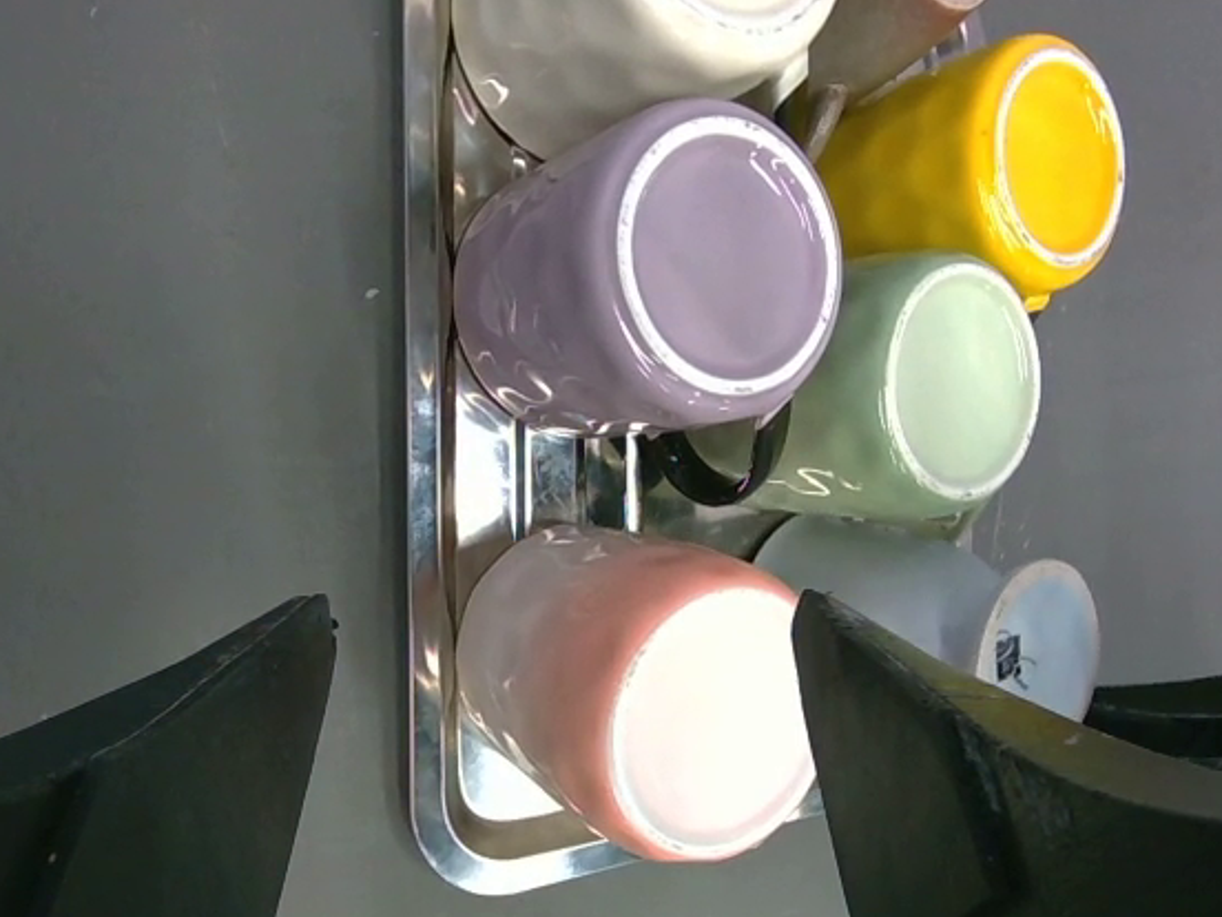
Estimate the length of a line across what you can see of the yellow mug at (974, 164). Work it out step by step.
True size: about 7.2 cm
Opposite edges: (944, 67), (1010, 280)
Size in the image = sqrt((1010 - 944)^2 + (280 - 67)^2) = 223 px
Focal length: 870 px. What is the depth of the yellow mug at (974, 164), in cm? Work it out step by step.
Distance = focal length * true size / size in the image = 870 * 7.2 / 223 = 28.1 cm
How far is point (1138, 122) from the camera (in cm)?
44.2
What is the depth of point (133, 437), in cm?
23.8
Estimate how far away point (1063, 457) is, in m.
0.427
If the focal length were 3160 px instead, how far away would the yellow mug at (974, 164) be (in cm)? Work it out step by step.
Distance = focal length * true size / size in the image = 3160 * 7.2 / 223 = 102.0 cm
